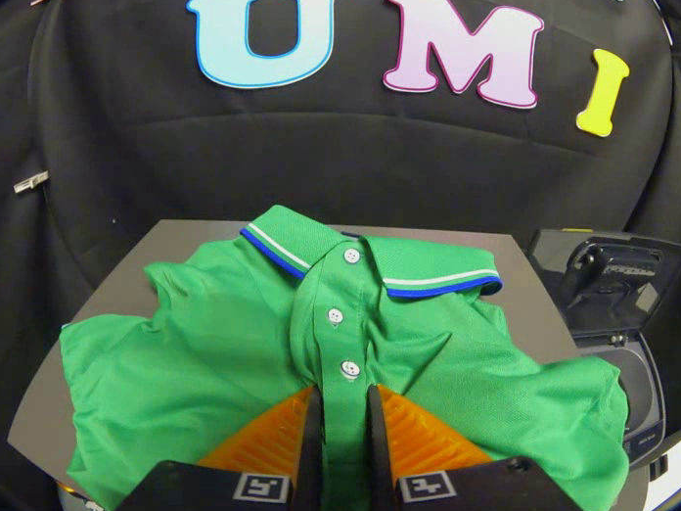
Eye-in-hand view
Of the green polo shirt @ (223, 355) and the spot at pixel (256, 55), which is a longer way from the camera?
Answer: The spot at pixel (256, 55) lies farther out.
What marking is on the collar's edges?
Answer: The collar's edges have white and blue stripes.
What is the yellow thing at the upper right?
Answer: It is a yellow cutout of the letter I.
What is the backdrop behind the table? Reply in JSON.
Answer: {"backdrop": "black fabric"}
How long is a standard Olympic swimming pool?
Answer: A standard Olympic swimming pool is 50 metres long.
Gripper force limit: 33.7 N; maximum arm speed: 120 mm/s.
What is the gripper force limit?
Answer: The gripper force limit is 33.7 N.
